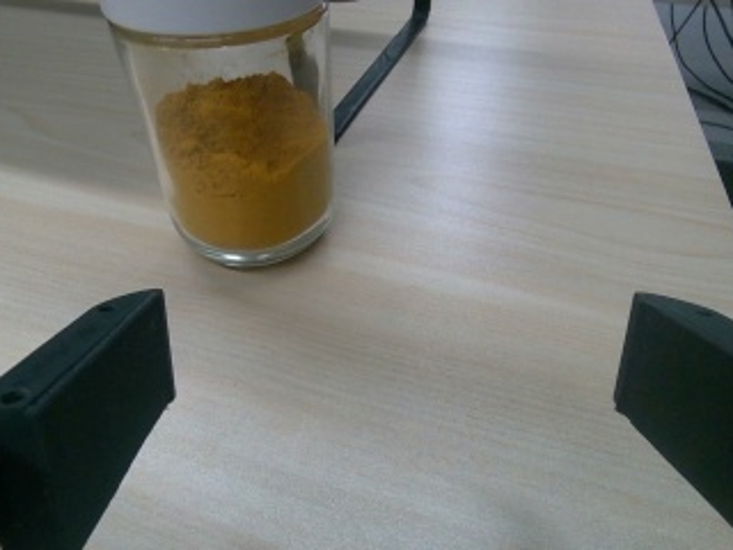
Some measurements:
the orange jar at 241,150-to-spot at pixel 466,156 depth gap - 111 millimetres
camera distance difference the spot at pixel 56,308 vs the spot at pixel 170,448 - 43 millimetres
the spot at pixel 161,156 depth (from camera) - 202 millimetres
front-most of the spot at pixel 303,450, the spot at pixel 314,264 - The spot at pixel 303,450
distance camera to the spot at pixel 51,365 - 61 millimetres
